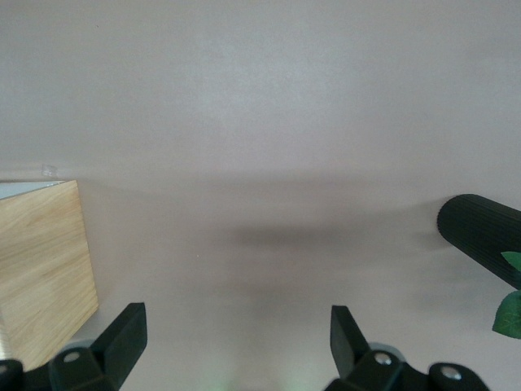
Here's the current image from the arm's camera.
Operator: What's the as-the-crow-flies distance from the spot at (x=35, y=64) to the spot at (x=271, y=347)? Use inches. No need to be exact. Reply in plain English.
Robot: A straight line from the spot at (x=35, y=64) to the spot at (x=271, y=347) would be 26 inches long.
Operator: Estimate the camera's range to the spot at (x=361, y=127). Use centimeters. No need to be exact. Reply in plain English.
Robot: The distance between the lens and the spot at (x=361, y=127) is 52 centimeters.
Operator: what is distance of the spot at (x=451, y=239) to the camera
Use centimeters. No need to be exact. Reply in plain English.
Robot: The range from the camera to the spot at (x=451, y=239) is 51 centimeters.
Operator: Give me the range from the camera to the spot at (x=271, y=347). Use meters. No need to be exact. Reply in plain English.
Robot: The distance between the lens and the spot at (x=271, y=347) is 0.62 meters.
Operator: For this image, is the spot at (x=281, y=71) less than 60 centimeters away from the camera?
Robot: Yes
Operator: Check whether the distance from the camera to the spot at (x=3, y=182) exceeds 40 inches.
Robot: No
